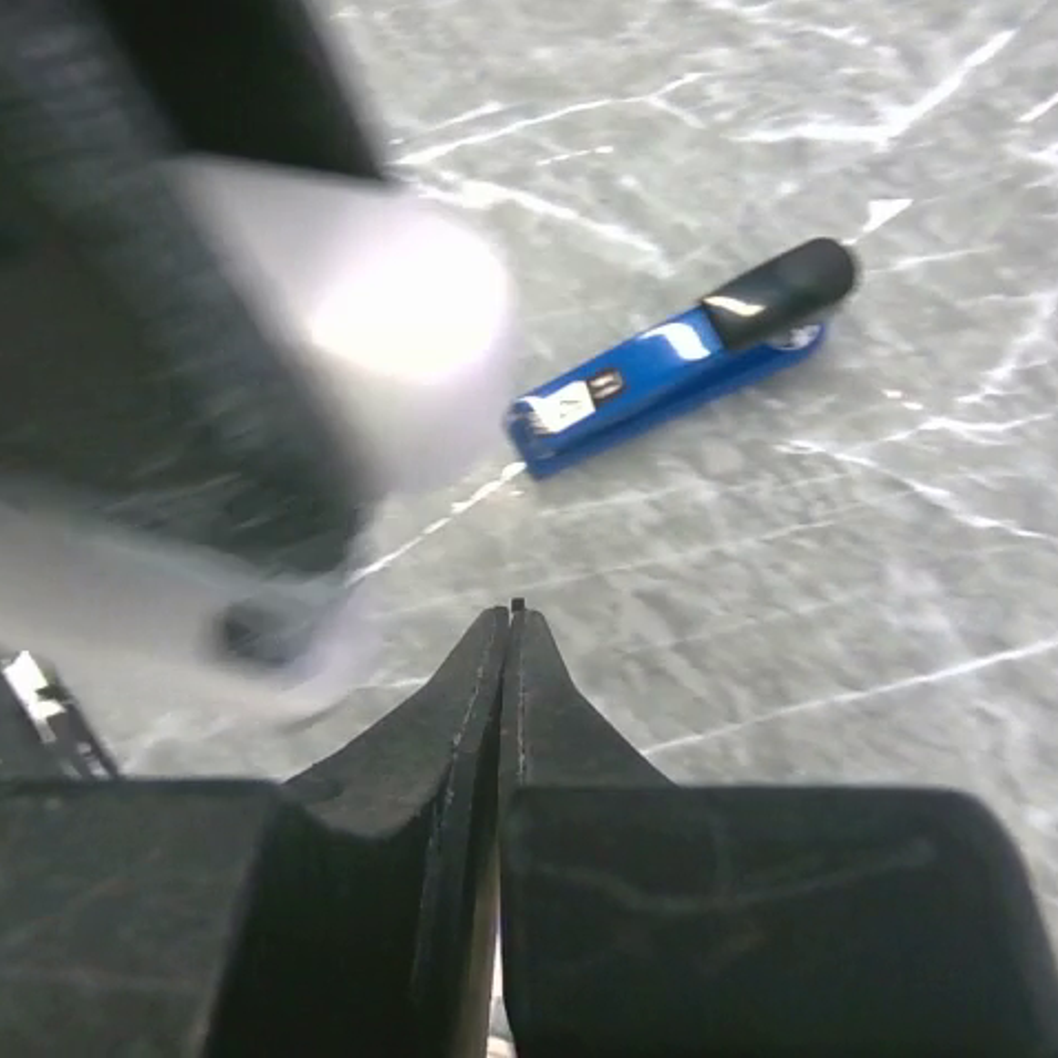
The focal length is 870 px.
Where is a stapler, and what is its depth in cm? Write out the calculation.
Pixel: (669, 361)
Edge pixels: (513, 445), (857, 273)
Size in pixels = sqrt((857 - 513)^2 + (445 - 273)^2) = 385 px
Actual size: about 15.2 cm
Distance = focal length * actual size / size in pixels = 870 * 15.2 / 385 = 34.3 cm
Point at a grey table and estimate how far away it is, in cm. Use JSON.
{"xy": [968, 660], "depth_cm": 37.5}
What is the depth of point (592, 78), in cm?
40.7
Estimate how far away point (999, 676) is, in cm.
37.5
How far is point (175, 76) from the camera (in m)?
0.083
